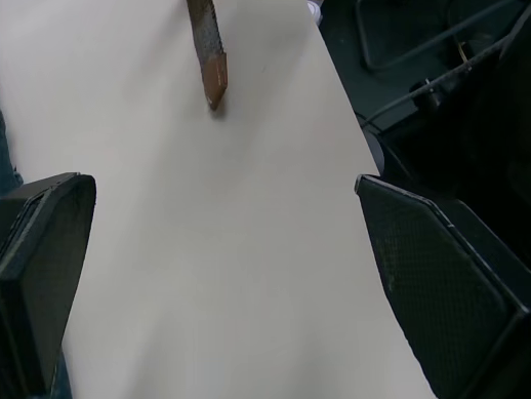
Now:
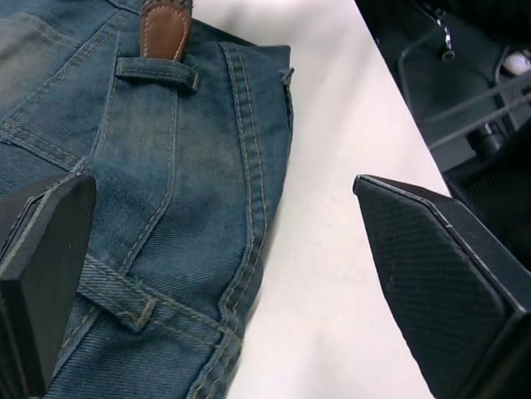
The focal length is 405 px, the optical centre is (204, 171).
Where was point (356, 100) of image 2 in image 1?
[299, 84]
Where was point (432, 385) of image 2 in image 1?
on the gripper
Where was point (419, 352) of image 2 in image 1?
on the gripper
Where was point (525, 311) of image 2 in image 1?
on the gripper
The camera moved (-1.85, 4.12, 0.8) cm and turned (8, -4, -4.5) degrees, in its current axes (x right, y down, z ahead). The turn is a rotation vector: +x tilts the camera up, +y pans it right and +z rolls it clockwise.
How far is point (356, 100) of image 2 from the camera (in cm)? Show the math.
Match in image 1: (299, 84)
Lens distortion: small
Corrected for the turn = (299, 84) rotated by (-8, 4, 4.5) degrees = (332, 149)
Disparity in y = 149 − 100 = 49 px
Pixels from centre = 149 − 171 = -22 px
Depth = (focal length × move down − pixels from centre × move ahead) ÷ disparity = (405 × 4.12 − (-22) × 0.8) ÷ 49 = (1668.6 − (-17.6)) ÷ 49 = 1686.2 ÷ 49 = 34.4 cm
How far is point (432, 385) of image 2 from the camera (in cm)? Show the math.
Match in image 1: it moves with the camera, so can't triangulate
Estimated depth ≈ 7.4 cm
